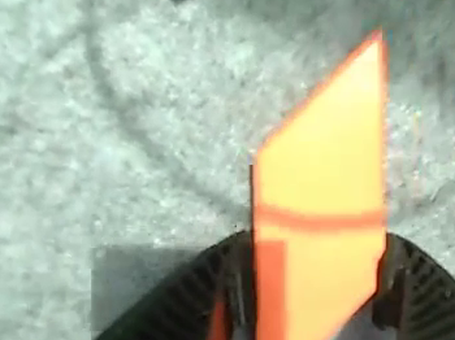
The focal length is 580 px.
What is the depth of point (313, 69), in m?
0.120
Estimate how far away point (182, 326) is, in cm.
9.5
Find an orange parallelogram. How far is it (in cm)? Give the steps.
Pixel: (317, 170)
Opposite edges: (253, 215), (385, 216)
Apparent size = √((385 − 253)² + (216 − 215)²) = 132 px
Actual size ≈ 2.5 cm
Distance from the camera = focal length × actual size ÷ apparent size = 580 × 2.5 ÷ 132 = 11.0 cm
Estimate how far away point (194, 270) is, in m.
0.107
